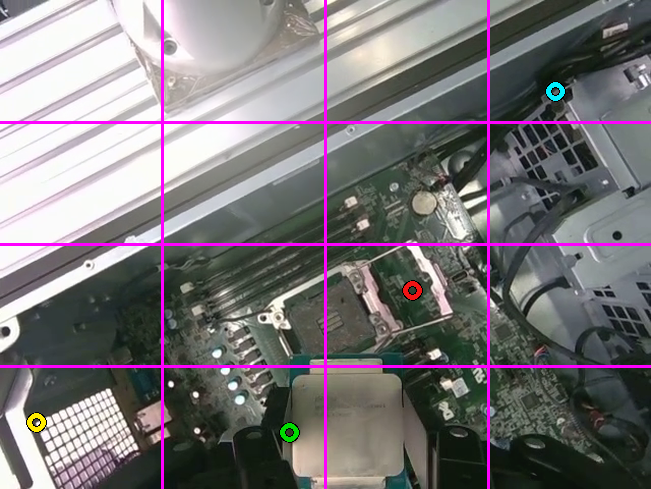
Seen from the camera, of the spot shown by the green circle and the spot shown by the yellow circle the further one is the spot shown by the yellow circle.
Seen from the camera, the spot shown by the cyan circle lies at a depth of 27.0 cm.
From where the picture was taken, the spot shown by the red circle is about 33.0 cm away.
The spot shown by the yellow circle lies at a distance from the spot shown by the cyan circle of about 37.8 cm.
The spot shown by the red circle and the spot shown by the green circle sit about 20.6 cm from each other.
